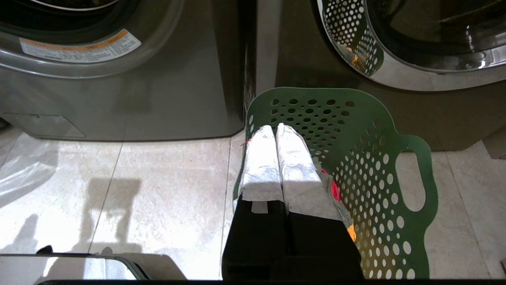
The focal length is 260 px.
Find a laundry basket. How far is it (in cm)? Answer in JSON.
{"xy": [340, 118], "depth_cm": 56.3}
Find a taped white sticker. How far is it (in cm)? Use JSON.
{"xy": [120, 44], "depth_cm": 50.0}
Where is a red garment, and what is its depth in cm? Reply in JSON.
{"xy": [334, 186], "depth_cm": 64.2}
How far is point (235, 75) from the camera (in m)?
0.576
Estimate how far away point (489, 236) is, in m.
0.658
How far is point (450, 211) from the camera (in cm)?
68.8
